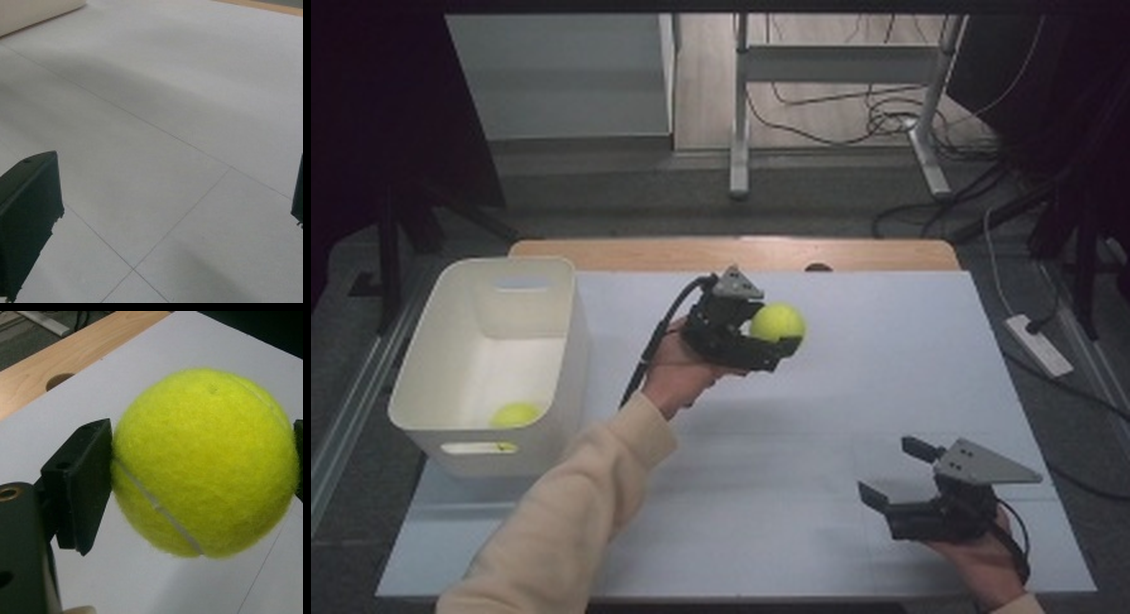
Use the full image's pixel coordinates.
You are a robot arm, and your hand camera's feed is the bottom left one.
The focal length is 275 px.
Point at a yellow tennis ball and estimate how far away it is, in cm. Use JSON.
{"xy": [205, 463], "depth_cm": 6.6}
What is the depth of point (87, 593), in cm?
20.7
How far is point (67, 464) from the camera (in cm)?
7.5
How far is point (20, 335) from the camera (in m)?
1.519
